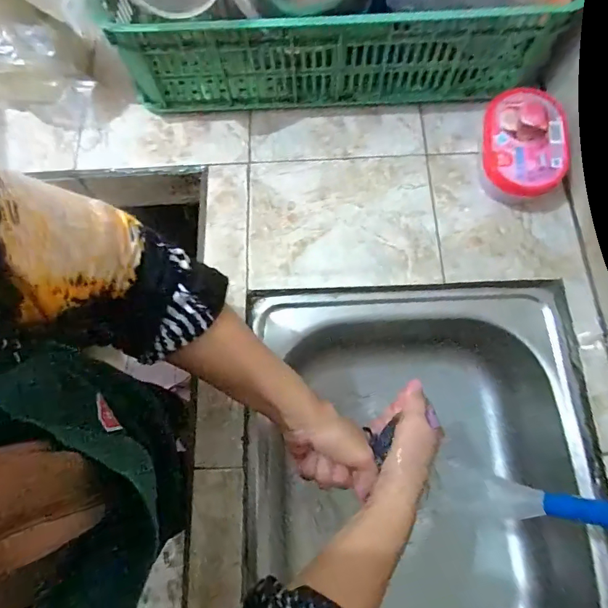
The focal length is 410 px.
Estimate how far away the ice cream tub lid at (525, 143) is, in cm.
52.2
